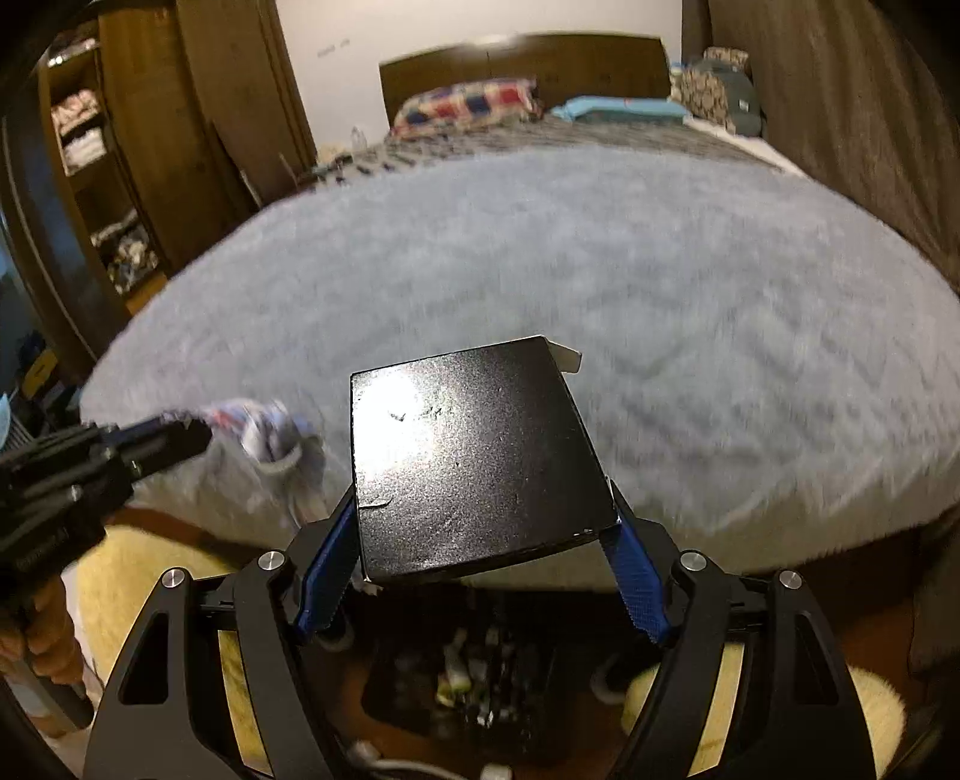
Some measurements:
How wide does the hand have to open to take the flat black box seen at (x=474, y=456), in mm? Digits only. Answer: 65
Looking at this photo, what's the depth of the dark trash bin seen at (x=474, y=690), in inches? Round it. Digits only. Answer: 17
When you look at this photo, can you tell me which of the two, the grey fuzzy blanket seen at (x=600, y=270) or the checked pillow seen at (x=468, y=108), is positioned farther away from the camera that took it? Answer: checked pillow
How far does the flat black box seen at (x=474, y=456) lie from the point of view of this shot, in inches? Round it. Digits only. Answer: 4
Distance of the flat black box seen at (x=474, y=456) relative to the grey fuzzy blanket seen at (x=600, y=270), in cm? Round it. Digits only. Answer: 19
